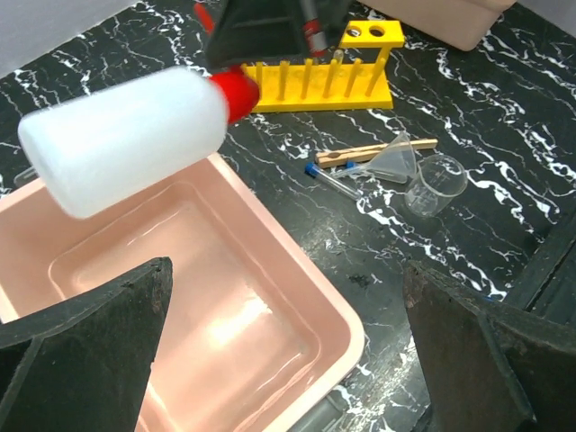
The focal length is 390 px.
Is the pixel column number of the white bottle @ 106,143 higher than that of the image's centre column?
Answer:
no
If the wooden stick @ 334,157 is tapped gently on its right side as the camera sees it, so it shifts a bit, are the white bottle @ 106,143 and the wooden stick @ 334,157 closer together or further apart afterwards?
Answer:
closer together
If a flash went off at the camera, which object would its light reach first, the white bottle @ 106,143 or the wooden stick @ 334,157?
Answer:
the white bottle
